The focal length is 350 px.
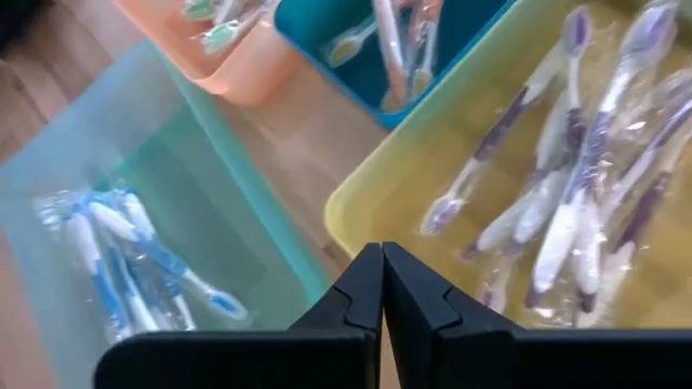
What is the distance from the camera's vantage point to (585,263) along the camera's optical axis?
187 millimetres

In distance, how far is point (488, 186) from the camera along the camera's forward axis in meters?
0.240

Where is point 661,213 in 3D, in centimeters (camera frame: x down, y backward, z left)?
(1.2, -21.1, -18.7)

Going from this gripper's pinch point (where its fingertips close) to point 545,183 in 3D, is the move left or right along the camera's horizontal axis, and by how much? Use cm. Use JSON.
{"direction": "right", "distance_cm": 10.1}

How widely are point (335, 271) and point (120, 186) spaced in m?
0.229

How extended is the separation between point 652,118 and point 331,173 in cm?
20.5

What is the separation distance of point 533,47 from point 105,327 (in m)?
0.384

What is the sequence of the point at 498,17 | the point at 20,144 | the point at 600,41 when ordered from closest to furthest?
the point at 498,17 < the point at 600,41 < the point at 20,144

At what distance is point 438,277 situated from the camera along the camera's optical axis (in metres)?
0.078

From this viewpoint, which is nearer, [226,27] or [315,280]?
[315,280]

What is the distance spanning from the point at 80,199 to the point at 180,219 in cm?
9.2

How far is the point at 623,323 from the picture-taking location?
0.207 m

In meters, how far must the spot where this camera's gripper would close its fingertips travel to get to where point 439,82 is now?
0.124

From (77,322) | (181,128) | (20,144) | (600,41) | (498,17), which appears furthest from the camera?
(20,144)

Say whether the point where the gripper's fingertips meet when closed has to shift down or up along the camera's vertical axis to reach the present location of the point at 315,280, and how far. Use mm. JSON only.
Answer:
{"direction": "down", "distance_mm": 46}

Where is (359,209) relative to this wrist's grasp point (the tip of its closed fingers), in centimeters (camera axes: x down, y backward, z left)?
(-0.8, -12.4, 0.7)

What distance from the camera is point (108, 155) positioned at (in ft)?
1.058

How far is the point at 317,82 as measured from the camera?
11.74 inches

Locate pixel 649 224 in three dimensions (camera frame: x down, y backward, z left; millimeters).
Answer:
(18, -204, -174)

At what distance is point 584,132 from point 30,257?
40.4 centimetres

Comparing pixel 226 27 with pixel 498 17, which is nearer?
pixel 498 17

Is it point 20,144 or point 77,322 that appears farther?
point 20,144

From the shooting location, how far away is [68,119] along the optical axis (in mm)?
280

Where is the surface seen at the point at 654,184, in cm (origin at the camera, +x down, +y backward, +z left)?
(-0.5, -20.2, -17.5)

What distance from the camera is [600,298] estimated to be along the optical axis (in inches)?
7.72

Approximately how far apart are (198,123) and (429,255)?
23.8 cm

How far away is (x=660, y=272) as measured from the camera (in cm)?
20.7
